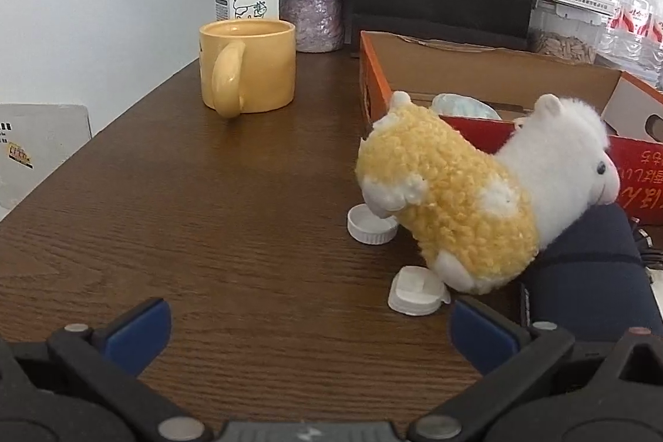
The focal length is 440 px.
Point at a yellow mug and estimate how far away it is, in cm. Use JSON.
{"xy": [246, 59], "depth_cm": 38.0}
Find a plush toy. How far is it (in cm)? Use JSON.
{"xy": [478, 212], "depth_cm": 18.2}
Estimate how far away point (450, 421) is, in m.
0.061
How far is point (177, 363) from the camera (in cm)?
17.6
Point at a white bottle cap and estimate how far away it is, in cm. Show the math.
Position in the image: (373, 231)
Edge pixels: (347, 216), (393, 237)
Size in pixels = sqrt((393 - 347)^2 + (237 - 216)^2) = 51 px
True size: about 2.9 cm
Distance = focal length * true size / size in pixels = 440 * 2.9 / 51 = 25.0 cm
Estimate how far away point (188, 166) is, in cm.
32.4
